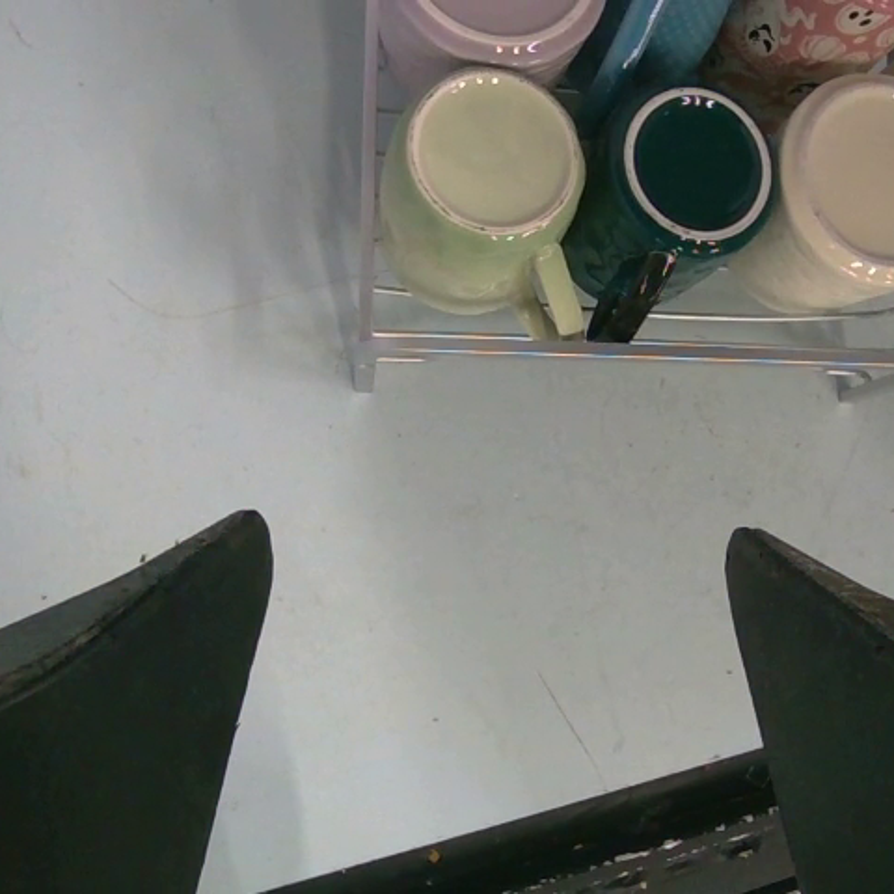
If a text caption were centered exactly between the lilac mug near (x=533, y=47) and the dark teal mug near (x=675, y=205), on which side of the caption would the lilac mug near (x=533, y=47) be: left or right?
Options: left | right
left
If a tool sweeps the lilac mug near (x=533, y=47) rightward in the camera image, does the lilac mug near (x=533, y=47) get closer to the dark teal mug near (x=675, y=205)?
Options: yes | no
yes
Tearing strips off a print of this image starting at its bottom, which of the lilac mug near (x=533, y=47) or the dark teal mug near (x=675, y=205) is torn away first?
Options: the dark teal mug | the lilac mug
the dark teal mug
